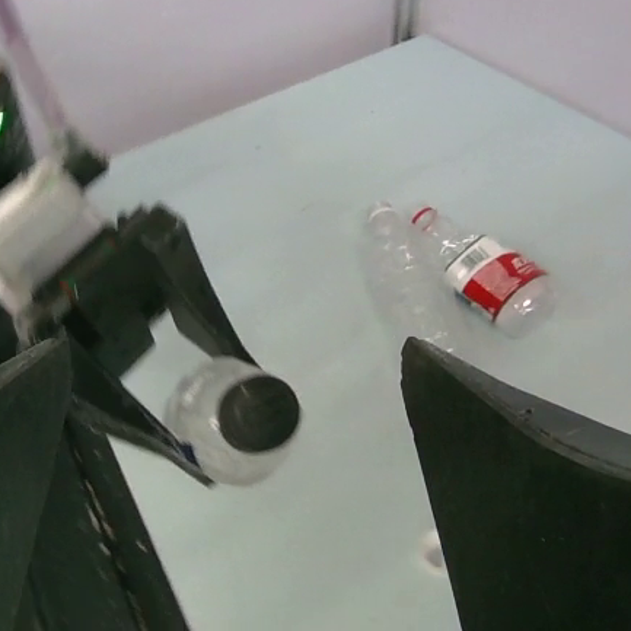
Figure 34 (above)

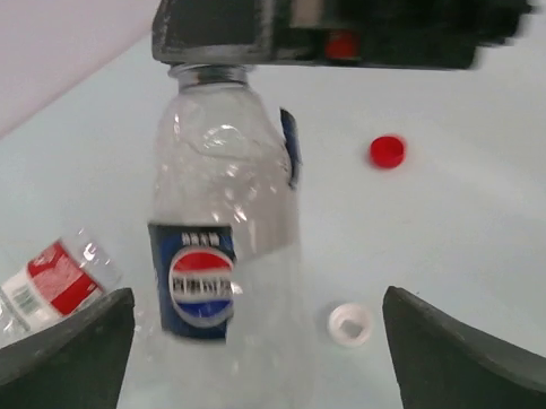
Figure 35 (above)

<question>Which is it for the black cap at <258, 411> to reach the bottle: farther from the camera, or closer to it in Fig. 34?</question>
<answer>Farther.</answer>
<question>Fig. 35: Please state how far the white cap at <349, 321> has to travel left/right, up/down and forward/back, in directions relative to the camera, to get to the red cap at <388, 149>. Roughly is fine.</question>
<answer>Right by 47 mm / up by 142 mm / forward by 66 mm.</answer>
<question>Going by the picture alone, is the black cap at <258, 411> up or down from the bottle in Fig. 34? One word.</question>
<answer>Down.</answer>
